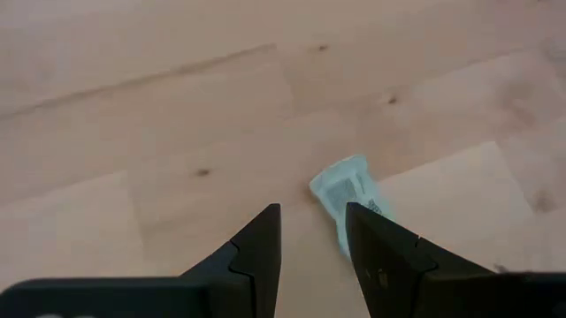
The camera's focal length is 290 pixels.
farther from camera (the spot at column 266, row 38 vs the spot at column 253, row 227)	The spot at column 266, row 38
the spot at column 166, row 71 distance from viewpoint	15.3 centimetres
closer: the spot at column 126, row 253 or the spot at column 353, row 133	The spot at column 126, row 253
